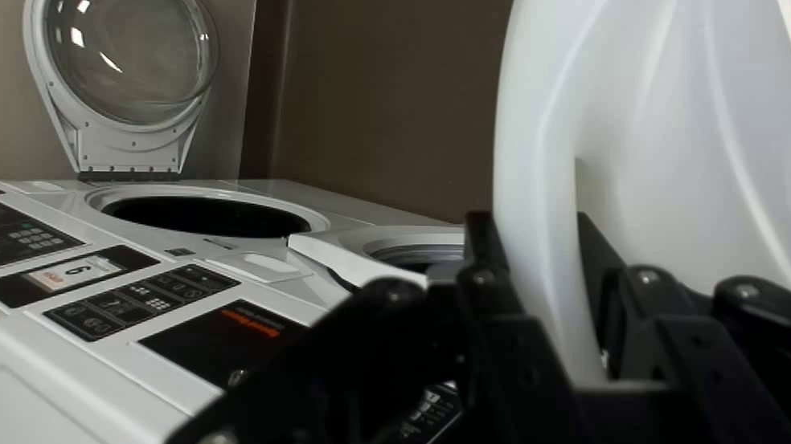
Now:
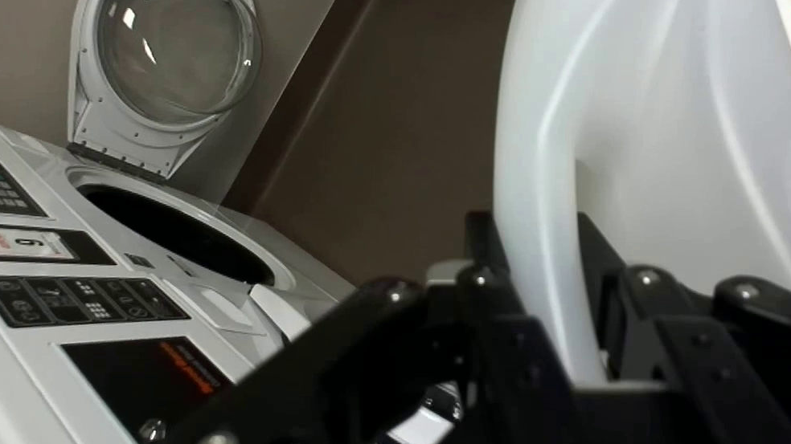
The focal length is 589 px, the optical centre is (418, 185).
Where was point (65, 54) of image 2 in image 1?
[35, 93]
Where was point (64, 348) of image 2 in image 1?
[141, 342]
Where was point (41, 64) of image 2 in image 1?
[19, 111]
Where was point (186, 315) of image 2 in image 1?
[236, 282]
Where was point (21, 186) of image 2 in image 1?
[51, 226]
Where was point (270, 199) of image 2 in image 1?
[281, 158]
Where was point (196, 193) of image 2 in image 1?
[211, 176]
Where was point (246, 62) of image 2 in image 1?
[203, 37]
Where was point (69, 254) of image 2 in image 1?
[116, 268]
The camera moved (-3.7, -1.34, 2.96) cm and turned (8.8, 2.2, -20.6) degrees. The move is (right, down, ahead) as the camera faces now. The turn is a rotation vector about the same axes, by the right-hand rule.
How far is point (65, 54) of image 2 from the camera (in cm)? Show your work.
Match in image 1: (35, 93)
Lens distortion: small
Corrected for the turn = (35, 93) rotated by (-8.8, -2.2, 20.6) degrees = (56, 50)
Parallax in x = 56 - 65 = -9 px, too small to triangulate
Depth: about 122.9 cm
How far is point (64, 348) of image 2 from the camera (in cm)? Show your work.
Match in image 1: (141, 342)
Lens distortion: small
Corrected for the turn = (141, 342) rotated by (-8.8, -2.2, 20.6) degrees = (44, 325)
Parallax in y = 325 - 348 = -23 px
Pixels from centre = 325 - 185 = 140 px
Depth = (focal length * move down - pixels from centre * move ahead) / parallax = (589 * (-1.34) - 140 * 2.96) / (-23) = (-789.26 - 414.4) / (-23) = -1203.66 / (-23) = 52.3 cm
